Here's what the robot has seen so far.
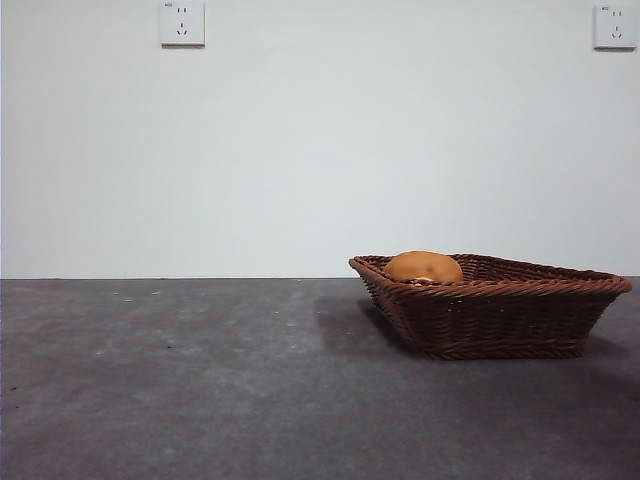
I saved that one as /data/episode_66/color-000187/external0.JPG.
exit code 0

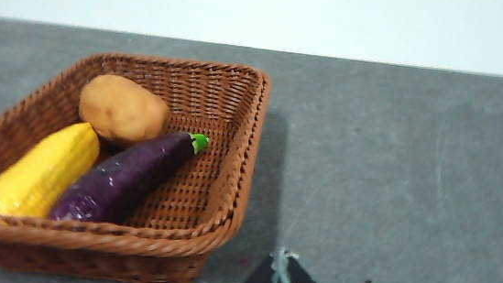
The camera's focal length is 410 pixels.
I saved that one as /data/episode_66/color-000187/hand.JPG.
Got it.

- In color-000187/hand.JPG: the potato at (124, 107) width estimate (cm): 5.4
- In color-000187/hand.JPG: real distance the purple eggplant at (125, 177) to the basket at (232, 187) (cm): 8.1
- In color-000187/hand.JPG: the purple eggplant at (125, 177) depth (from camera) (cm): 28.3
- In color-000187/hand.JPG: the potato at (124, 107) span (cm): 8.0
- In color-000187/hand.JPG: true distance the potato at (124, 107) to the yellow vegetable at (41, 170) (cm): 8.9
